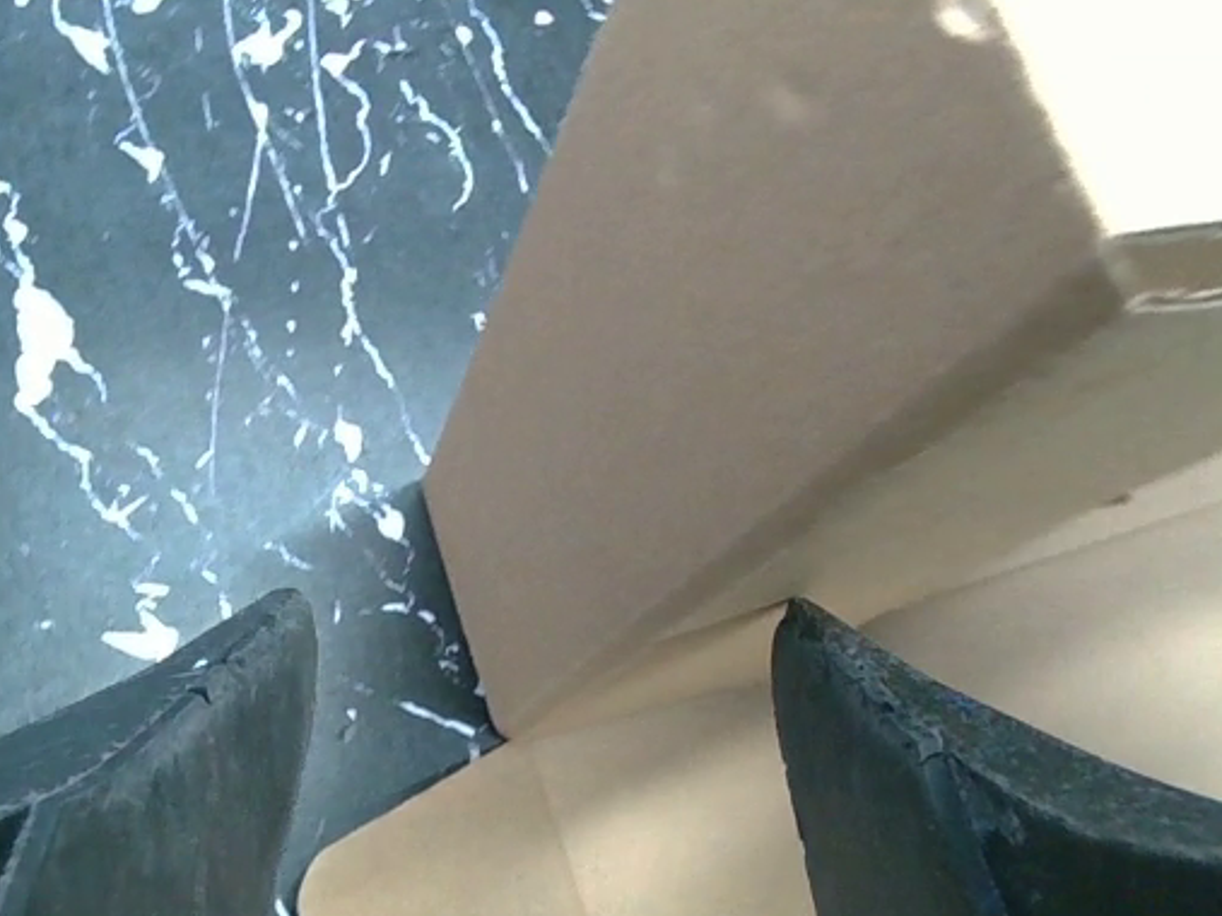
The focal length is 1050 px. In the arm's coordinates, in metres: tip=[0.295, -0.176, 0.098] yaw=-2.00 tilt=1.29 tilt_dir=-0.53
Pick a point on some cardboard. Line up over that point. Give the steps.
Cardboard: pixel (919, 295)
Going straight down, the gripper lands at: (415, 722)
Error right in the image ≈ 0.006 m
Error up in the image ≈ 0.007 m
Image right, in the arm's axes = (cos(yaw), sin(yaw)) = (cos(-2.00), sin(-2.00)) = (-0.416, -0.909)
Image up, in the arm's axes = (-sin(yaw), cos(yaw)) = (0.909, -0.416)
Move = error right × image right + error up × image up = 0.006 × (-0.416, -0.909) + 0.007 × (0.909, -0.416) = (0.004, -0.008) m
Target = tip + move = (0.295, -0.176) + (0.004, -0.008) = (0.299, -0.184) m
Length of the move = √(0.004² + (-0.008)²) = 0.009 m
Lined up already (within 0.02 m)? 0.009 < 0.02, so yes
